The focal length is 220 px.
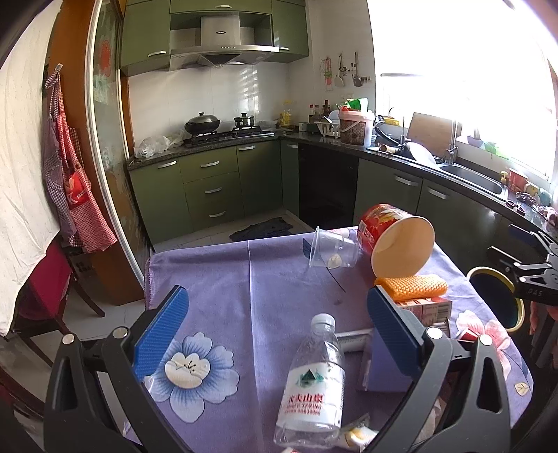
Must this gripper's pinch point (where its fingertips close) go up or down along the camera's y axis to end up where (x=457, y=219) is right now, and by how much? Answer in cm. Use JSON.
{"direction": "up", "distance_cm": 7.2}

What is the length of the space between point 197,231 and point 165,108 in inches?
47.98

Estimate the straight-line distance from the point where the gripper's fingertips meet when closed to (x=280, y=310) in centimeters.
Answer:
20.6

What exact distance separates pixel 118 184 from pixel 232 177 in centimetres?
91.2

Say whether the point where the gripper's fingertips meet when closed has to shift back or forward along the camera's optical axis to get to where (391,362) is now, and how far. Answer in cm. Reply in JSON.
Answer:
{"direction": "forward", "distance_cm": 3.7}

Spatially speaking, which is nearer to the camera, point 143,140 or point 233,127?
point 143,140

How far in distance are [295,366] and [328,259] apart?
9.78 inches

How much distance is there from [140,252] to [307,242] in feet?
4.354

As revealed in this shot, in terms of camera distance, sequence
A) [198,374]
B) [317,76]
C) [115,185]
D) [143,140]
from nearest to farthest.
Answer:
[198,374] → [115,185] → [143,140] → [317,76]

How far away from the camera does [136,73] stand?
3.991 feet

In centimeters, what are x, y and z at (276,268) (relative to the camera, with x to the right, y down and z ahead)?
(-0.2, 7.5, 40.0)

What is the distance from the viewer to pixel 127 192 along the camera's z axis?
4.109ft

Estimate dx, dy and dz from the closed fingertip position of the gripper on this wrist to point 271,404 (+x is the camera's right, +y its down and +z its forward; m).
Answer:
(-0.006, 0.169, 0.056)

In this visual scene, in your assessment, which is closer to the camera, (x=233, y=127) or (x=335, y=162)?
(x=335, y=162)

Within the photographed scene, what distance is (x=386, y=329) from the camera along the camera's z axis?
0.081 m

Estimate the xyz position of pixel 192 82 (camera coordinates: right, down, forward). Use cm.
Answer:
(-80.7, -139.3, 158.3)

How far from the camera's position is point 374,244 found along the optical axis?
31.8cm

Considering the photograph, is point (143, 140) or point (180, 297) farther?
point (143, 140)

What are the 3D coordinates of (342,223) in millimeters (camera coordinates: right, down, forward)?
(426, -37, 1367)

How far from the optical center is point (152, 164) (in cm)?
133.8

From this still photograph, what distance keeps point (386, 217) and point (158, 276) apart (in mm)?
440

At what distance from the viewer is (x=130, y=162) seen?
1.315m

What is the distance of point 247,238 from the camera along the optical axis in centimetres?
175.7

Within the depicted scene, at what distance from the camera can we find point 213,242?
1.730 m

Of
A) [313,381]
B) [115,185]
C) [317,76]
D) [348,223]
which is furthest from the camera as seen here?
[317,76]

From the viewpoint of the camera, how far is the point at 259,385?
21.0cm

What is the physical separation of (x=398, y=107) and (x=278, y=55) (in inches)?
48.37
